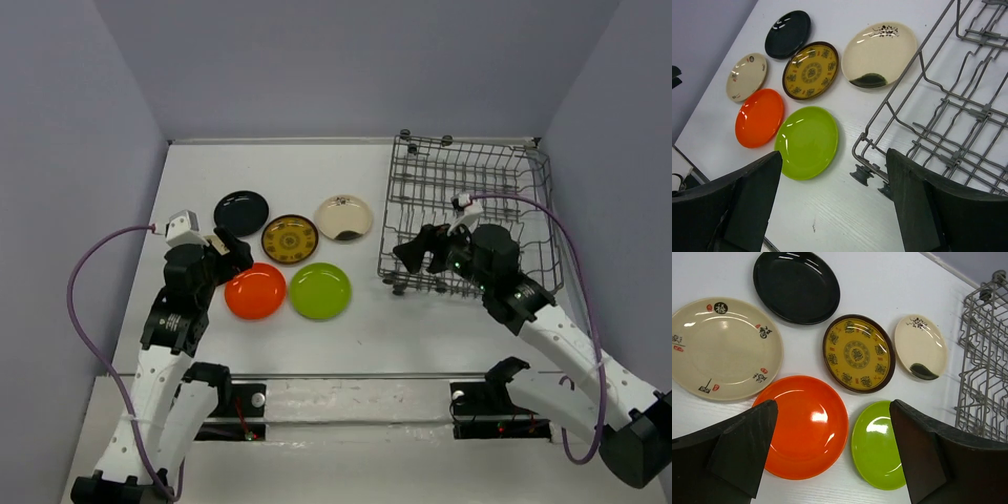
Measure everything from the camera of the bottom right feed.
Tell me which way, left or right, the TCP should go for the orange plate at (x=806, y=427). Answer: left
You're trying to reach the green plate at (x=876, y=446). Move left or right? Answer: right
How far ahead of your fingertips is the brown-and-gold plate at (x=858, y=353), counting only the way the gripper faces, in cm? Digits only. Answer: 19.9
